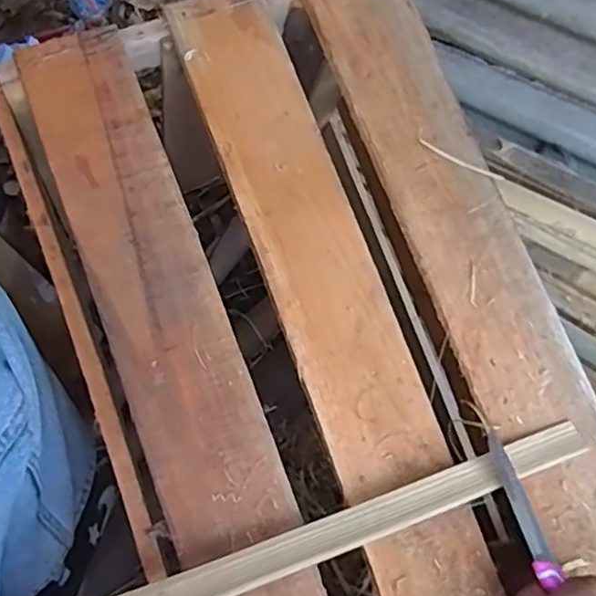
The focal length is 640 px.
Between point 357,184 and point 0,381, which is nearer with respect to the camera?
point 0,381

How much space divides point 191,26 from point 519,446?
407 millimetres

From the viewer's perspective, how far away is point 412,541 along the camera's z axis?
1.556 feet

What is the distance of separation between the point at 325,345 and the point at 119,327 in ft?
0.497

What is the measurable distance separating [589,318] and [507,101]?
321 mm

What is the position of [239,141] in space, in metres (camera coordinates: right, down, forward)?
(-0.048, -0.124, 0.498)

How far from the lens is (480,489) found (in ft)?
1.522

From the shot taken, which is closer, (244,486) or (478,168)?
(244,486)

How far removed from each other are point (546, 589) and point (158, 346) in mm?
296

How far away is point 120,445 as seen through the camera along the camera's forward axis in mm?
451

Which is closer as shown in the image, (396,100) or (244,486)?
(244,486)

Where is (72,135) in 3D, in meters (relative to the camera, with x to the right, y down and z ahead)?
(-0.173, -0.124, 0.466)

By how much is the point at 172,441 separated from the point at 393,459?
160 millimetres

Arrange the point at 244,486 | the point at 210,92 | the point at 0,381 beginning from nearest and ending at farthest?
the point at 0,381 → the point at 244,486 → the point at 210,92

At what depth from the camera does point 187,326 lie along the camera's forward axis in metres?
0.458

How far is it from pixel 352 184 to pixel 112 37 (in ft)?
1.244

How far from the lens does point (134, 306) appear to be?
1.486 feet

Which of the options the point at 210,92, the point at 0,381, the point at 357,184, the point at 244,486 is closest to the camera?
the point at 0,381

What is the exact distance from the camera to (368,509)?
0.445m

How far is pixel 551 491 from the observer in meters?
0.501

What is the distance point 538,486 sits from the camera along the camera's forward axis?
0.499 metres

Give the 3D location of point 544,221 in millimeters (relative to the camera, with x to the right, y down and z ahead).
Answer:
(289, -94, 815)

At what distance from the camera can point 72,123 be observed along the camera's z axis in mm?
468
